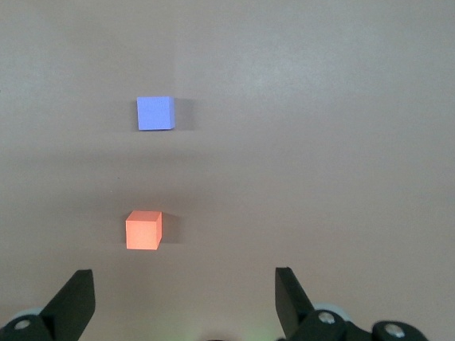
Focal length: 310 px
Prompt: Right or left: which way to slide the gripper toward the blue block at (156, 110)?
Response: left

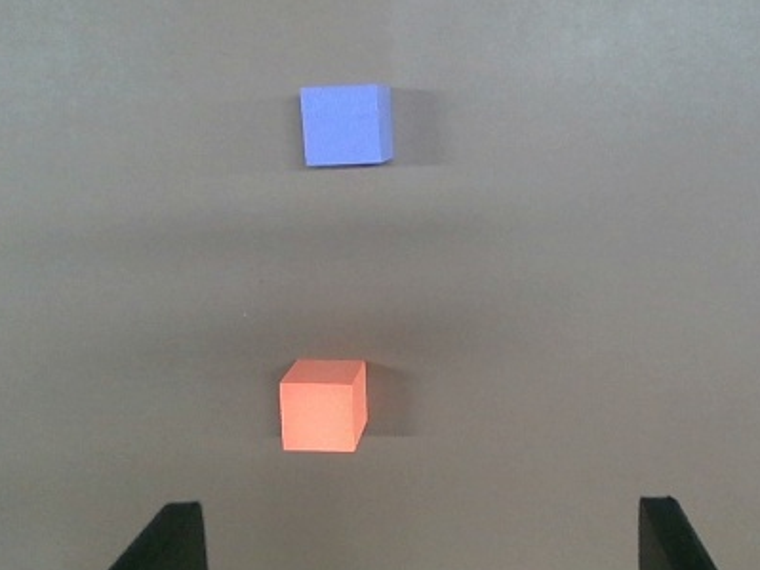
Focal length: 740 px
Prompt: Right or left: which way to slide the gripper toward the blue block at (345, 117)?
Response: left

